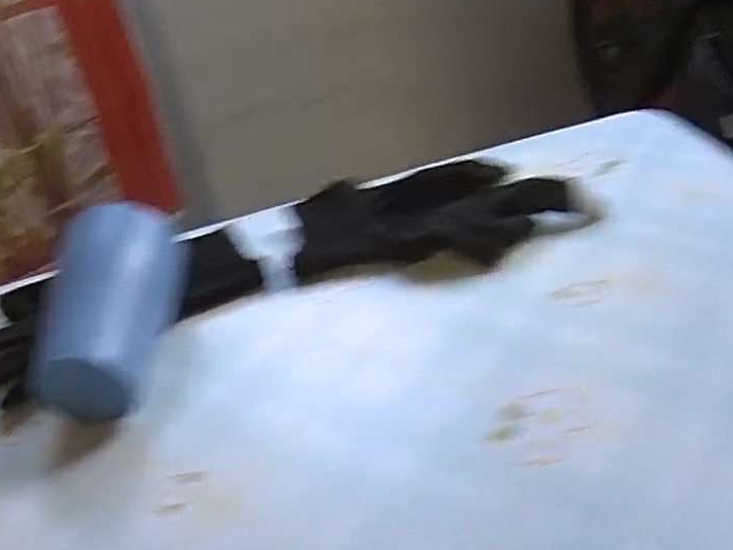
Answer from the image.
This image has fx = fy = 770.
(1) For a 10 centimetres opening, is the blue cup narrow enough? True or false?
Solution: true
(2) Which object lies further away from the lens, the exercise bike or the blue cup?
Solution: the exercise bike
